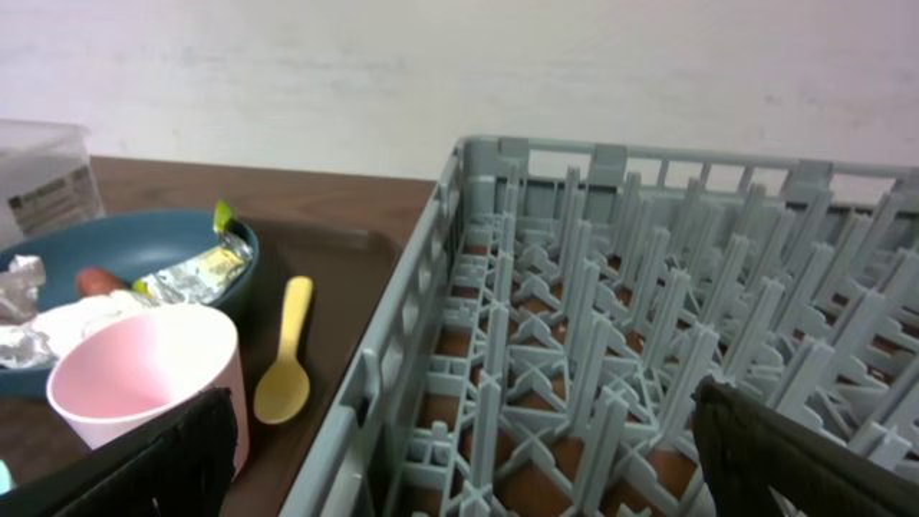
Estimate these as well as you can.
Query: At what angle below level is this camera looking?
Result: 31°
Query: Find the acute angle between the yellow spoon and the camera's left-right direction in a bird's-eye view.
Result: 82°
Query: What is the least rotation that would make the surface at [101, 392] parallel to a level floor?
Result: 75°
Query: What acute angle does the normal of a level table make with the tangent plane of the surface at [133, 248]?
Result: 35°
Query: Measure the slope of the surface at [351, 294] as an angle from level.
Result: 0°
